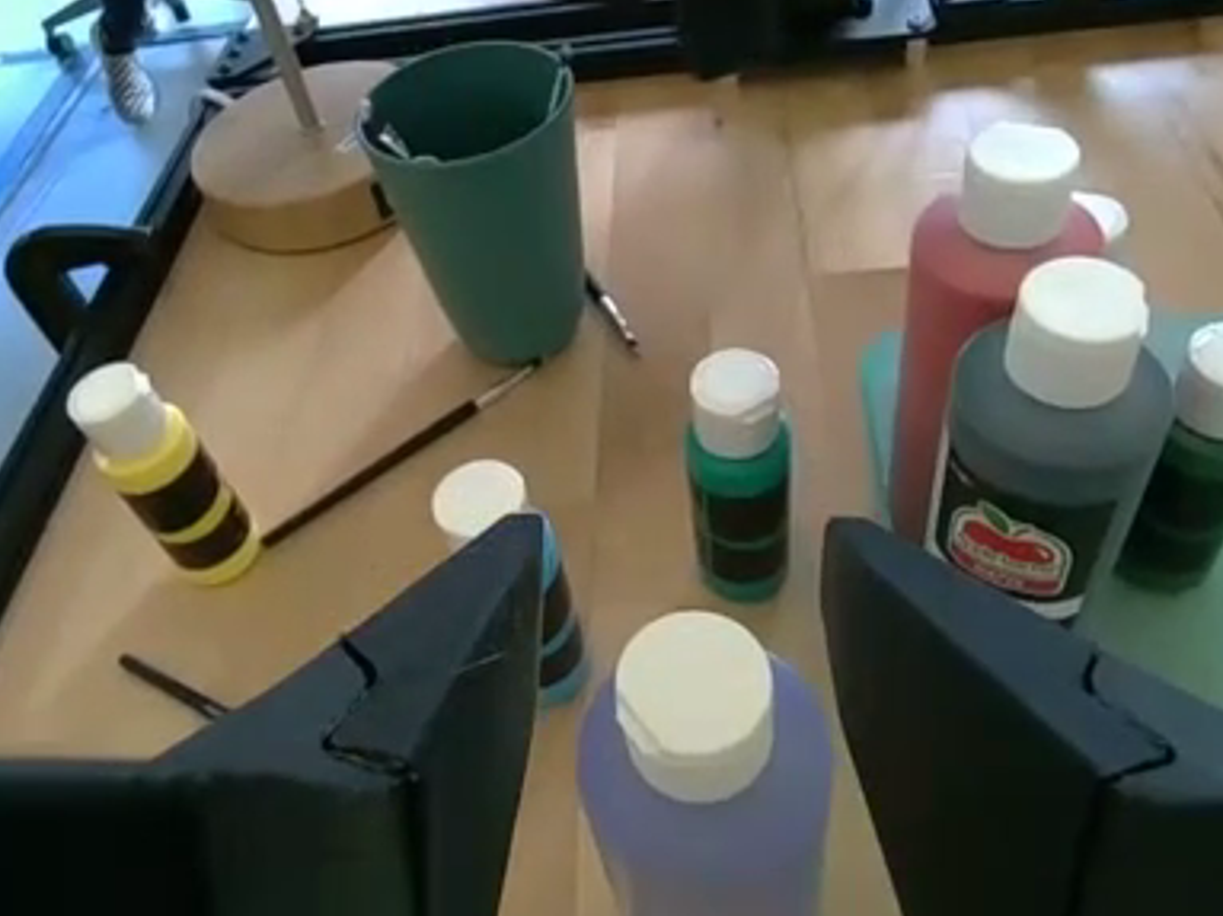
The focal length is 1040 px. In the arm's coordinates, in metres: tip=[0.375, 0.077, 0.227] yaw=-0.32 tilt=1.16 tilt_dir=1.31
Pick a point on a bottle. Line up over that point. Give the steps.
Bottle: at (694, 751)
Going straight down, the gripper lands at: (729, 907)
Gap right in the picture ≈ -0.003 m
Gap up in the picture ≈ 0.015 m
Picture right, in the arm's axes = (cos(yaw), sin(yaw)) = (cos(-0.32), sin(-0.32)) = (0.949, -0.315)
Picture up, in the arm's axes = (-sin(yaw), cos(yaw)) = (0.315, 0.949)
Move = gap right * picture right + gap up * picture up = -0.003 * (0.949, -0.315) + 0.015 * (0.315, 0.949) = (0.002, 0.015) m
New position = tip + move = (0.375, 0.077) + (0.002, 0.015) = (0.377, 0.092) m
Length of the move = sqrt(0.002^2 + 0.015^2) = 0.015 m
Lined up already (within 0.02 m)? 0.015 < 0.02, so yes
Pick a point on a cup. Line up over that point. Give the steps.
Cup: at (483, 199)
Going straight down, the gripper lands at: (729, 907)
Gap right in the picture ≈ -0.064 m
Gap up in the picture ≈ 0.261 m
Picture right, in the arm's axes = (cos(yaw), sin(yaw)) = (cos(-0.32), sin(-0.32)) = (0.949, -0.315)
Picture up, in the arm's axes = (-sin(yaw), cos(yaw)) = (0.315, 0.949)
Move = gap right * picture right + gap up * picture up = -0.064 * (0.949, -0.315) + 0.261 * (0.315, 0.949) = (0.021, 0.268) m
New position = tip + move = (0.375, 0.077) + (0.021, 0.268) = (0.396, 0.345) m
Length of the move = sqrt(0.021^2 + 0.268^2) = 0.269 m
Lined up already (within 0.02 m)? 0.269 >= 0.02, so no
